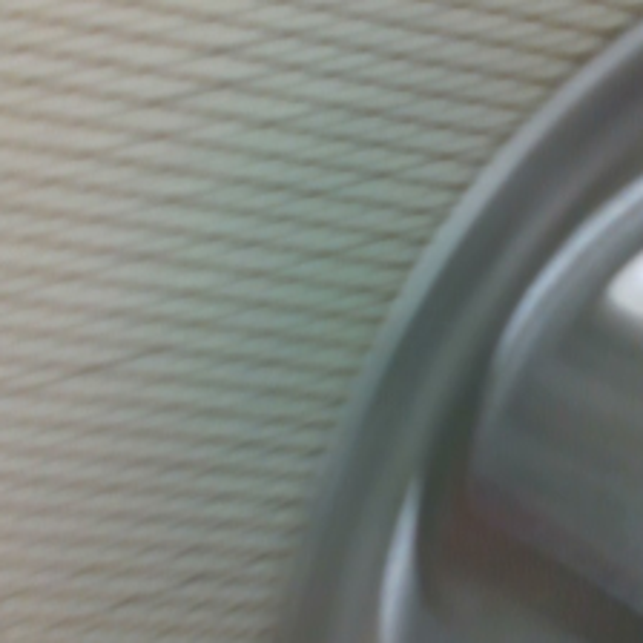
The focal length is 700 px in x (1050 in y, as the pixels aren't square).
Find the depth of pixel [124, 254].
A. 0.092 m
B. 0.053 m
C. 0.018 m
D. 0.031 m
A. 0.092 m
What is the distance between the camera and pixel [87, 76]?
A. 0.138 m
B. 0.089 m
B. 0.089 m
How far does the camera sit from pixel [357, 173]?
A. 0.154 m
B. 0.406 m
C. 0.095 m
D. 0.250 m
C. 0.095 m
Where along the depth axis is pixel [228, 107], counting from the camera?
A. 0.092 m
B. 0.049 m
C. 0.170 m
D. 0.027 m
A. 0.092 m
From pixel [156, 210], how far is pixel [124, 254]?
0.006 m
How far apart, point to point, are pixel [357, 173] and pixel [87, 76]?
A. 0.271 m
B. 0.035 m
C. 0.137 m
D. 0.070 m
B. 0.035 m
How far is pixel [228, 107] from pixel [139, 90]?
0.011 m
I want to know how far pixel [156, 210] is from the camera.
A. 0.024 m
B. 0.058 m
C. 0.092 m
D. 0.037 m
C. 0.092 m
